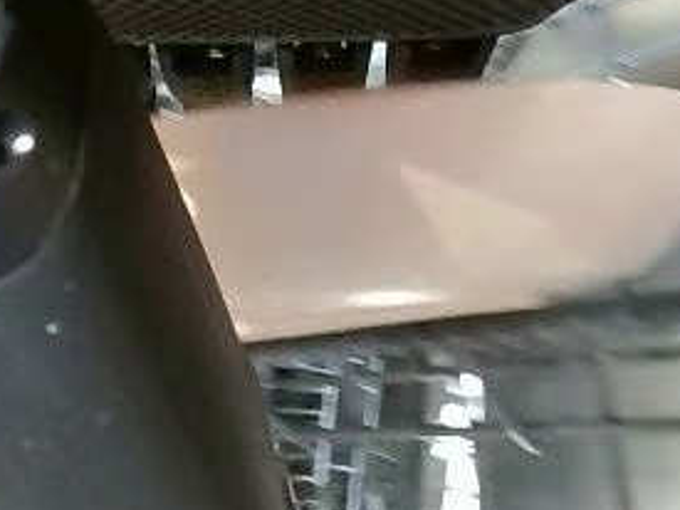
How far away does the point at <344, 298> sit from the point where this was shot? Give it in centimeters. The camera is 13.4 centimeters from the point at <344, 298>.
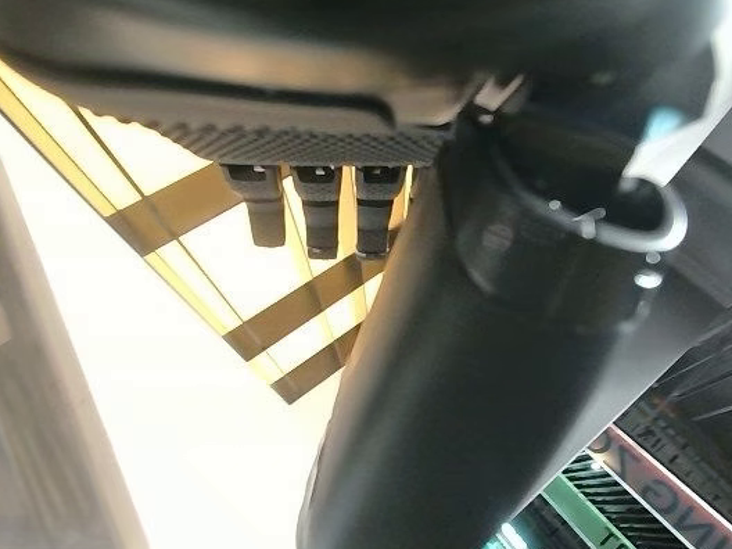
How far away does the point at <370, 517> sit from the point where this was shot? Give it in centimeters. The camera is 7.6 centimeters from the point at <370, 517>.
